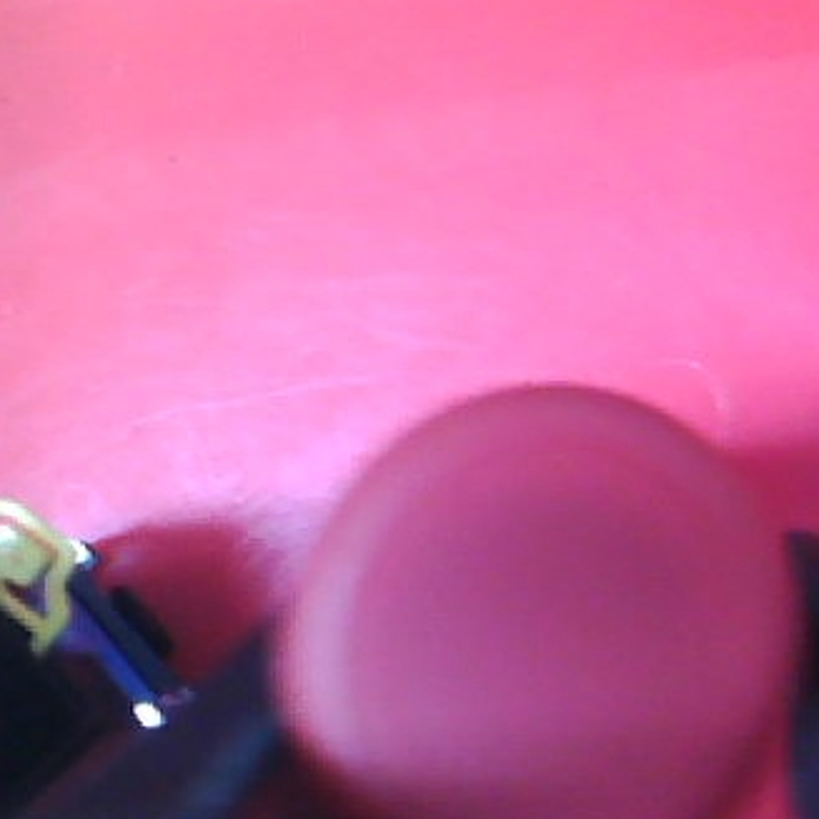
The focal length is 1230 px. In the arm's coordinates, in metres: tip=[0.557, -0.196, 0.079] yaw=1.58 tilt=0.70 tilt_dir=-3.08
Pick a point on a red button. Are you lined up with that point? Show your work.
Red button: pixel (547, 669)
Spot straight below the gripper: (592, 640)
Error right in the image ~ -0.001 m
Error up in the image ~ -0.005 m
Image right, in the arm's axes = (cos(yaw), sin(yaw)) = (cos(1.58), sin(1.58)) = (-0.009, 1.000)
Image up, in the arm's axes = (-sin(yaw), cos(yaw)) = (-1.000, -0.009)
Move = error right * image right + error up * image up = -0.001 * (-0.009, 1.000) + (-0.005) * (-1.000, -0.009) = (0.005, -0.001) m
Target = tip + move = (0.557, -0.196) + (0.005, -0.001) = (0.562, -0.197) m
Distance to move = sqrt(0.005**2 + (-0.001)**2) = 0.005 m
Lined up (within 0.02 m)? 0.005 < 0.02, so yes
